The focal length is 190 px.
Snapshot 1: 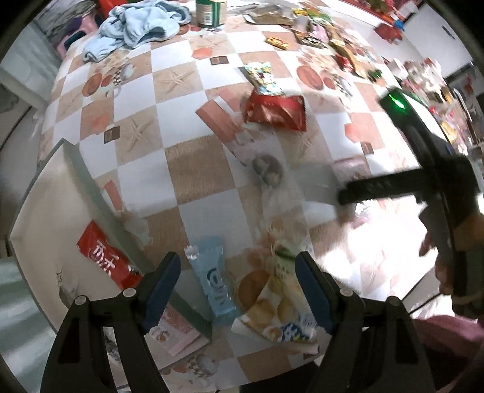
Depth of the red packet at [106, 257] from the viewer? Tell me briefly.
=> 5.9 in from the camera.
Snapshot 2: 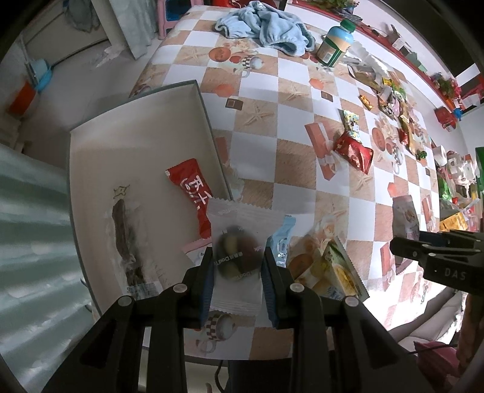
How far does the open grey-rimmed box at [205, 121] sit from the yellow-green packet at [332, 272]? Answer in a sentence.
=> They're about 9.6 in apart.
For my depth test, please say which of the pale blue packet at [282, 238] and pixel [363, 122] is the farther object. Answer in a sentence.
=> Pixel [363, 122] is more distant.
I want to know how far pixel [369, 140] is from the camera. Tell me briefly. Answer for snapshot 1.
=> Maybe 8.5 in.
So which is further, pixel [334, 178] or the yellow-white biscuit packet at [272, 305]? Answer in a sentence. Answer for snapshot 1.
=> Pixel [334, 178] is farther.
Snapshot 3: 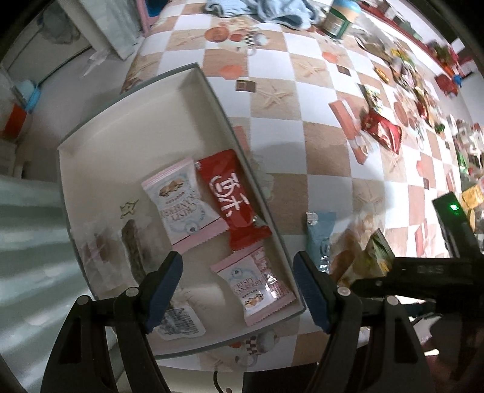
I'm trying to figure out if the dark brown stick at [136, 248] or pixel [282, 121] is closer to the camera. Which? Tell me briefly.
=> the dark brown stick at [136, 248]
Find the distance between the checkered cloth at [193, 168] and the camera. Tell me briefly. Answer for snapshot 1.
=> Looks like 7.4 in.
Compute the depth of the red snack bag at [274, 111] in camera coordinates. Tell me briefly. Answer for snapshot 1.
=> 7.1 in.
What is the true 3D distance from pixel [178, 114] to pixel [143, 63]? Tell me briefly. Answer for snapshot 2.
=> Estimated: 9.4 in.
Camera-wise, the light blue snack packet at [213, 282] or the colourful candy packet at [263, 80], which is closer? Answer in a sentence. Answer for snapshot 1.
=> The light blue snack packet is in front.
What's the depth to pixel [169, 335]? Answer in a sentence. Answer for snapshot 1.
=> The depth is 6.0 in.
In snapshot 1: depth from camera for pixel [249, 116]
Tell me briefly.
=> Around 7.5 in.
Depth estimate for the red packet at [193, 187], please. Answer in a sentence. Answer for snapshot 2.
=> I'd say 8.1 in.
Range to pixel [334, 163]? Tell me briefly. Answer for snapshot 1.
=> Depth: 8.0 in.
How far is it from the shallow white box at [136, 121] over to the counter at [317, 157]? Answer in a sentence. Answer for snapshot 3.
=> I get 8.6 in.
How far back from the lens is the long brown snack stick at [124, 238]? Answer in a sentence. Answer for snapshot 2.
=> It's 7.2 in away.
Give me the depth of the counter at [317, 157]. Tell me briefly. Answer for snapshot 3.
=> Somewhere near 7.7 in.
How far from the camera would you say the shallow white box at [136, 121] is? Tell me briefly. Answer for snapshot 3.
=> 7.2 in.
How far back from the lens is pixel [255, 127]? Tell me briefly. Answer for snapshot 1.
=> Approximately 7.8 in.
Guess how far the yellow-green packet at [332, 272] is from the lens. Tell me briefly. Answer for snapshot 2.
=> Around 7.6 in.
